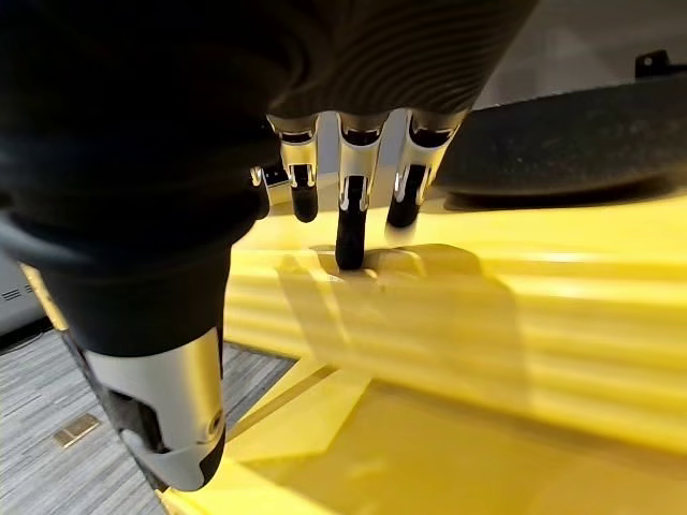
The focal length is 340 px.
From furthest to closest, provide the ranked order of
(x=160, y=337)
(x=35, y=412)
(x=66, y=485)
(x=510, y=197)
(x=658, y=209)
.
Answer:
(x=35, y=412)
(x=66, y=485)
(x=510, y=197)
(x=658, y=209)
(x=160, y=337)

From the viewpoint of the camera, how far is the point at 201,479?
0.332 feet

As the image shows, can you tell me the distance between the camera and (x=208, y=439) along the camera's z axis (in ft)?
0.30

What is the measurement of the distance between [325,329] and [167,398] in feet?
0.29

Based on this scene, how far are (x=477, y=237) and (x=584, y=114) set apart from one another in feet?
0.32

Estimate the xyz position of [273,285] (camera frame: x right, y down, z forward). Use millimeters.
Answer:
(-27, 6, 167)

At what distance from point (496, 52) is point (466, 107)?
0.02 meters

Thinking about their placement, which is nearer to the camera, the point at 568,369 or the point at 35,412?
the point at 568,369

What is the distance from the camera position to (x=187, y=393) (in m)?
0.08

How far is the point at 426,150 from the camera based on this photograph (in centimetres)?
11.7

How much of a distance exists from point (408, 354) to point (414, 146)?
0.08 meters

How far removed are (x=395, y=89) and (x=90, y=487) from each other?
1128mm

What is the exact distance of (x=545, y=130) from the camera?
7.11 inches

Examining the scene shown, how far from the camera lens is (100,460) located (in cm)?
91.5

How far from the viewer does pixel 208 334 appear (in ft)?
0.24

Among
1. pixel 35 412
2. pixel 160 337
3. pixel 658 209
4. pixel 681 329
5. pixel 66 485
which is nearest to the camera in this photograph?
pixel 160 337

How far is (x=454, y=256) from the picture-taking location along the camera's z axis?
12.4 cm

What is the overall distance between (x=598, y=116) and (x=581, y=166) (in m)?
0.03

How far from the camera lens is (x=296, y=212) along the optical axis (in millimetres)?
161

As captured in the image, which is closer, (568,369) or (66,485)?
(568,369)

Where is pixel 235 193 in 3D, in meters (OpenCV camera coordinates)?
(-0.016, -0.014, 0.061)

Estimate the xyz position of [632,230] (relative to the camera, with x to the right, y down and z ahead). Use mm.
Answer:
(104, -15, 115)

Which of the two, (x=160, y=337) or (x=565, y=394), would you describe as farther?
(x=565, y=394)
